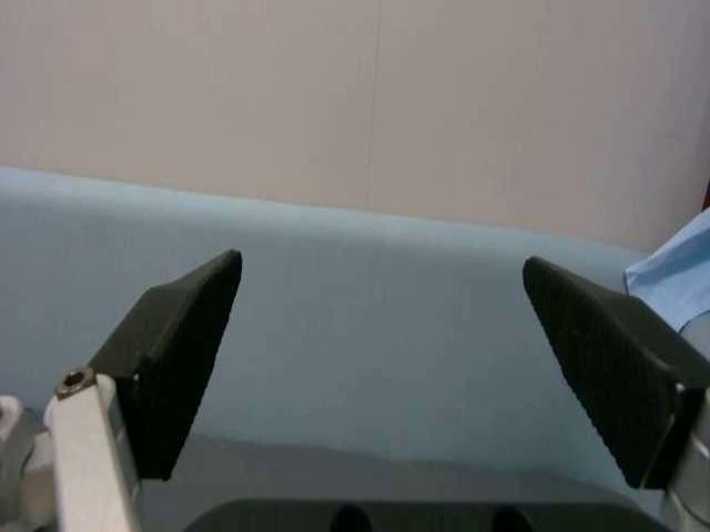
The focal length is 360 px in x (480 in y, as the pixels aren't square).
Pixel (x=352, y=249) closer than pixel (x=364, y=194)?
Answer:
yes
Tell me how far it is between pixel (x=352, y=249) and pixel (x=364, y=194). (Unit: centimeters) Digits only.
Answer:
44.7
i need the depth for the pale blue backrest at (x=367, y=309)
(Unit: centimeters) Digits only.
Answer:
36.1
